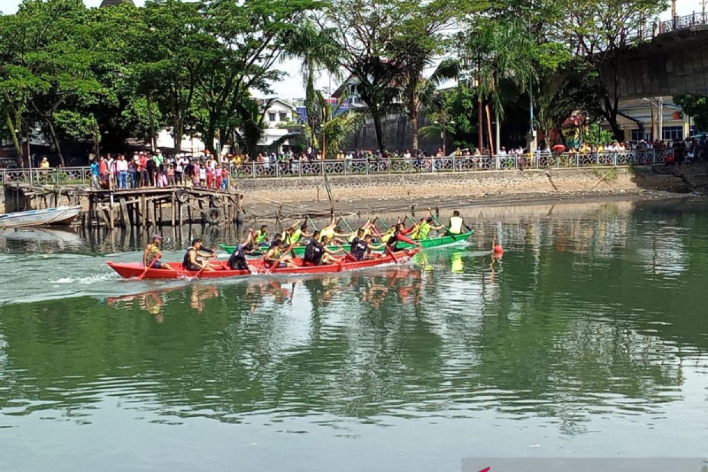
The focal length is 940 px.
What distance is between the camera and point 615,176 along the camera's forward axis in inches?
2030

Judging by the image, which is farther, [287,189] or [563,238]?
[287,189]

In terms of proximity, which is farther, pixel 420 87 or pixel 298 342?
pixel 420 87

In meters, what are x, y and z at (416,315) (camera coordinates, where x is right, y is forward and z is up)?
(1.40, 20.84, -1.77)

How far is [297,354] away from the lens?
1722 centimetres

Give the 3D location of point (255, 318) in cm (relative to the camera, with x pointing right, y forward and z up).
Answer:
(-217, 2064, -183)

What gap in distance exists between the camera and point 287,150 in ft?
239

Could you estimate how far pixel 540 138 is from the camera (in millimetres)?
58062

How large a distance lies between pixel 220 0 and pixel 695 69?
81.0ft

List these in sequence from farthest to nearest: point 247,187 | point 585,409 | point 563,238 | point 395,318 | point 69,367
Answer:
point 247,187 > point 563,238 > point 395,318 > point 69,367 > point 585,409

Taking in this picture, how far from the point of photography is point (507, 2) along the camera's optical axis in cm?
5075

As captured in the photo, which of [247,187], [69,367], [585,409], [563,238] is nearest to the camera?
[585,409]

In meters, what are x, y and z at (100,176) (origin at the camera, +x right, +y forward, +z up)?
(-10.61, 39.19, 2.51)

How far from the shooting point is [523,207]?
47.7m

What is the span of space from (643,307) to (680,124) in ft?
206

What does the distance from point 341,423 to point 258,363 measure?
3567 millimetres

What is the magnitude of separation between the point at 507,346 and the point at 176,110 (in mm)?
33286

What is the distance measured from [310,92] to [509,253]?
1939 centimetres

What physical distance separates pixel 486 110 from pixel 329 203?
12.8 meters

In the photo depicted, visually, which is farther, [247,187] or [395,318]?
[247,187]

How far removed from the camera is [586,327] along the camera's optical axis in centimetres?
1933

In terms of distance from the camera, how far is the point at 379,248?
96.0 ft

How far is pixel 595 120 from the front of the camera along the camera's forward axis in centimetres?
6003
